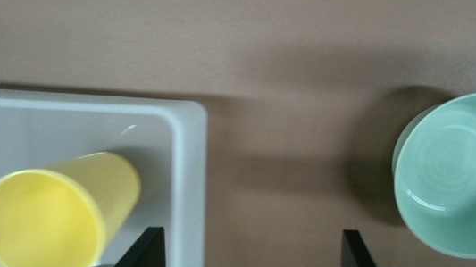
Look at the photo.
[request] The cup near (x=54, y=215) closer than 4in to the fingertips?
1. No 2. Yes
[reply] 1. No
